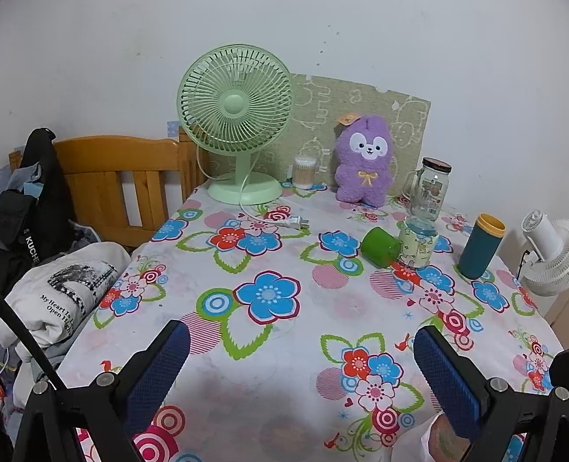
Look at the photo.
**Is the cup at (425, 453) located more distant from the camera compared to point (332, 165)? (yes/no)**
no

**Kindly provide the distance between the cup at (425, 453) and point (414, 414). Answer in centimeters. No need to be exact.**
Just about 9 centimeters.

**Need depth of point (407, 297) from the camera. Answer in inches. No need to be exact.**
Depth: 14 inches.

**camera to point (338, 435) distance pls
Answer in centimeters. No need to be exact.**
Point (338, 435) sits about 18 centimeters away.

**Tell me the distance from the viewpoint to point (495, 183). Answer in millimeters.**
Its depth is about 645 millimeters.

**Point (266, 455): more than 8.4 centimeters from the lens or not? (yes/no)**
yes

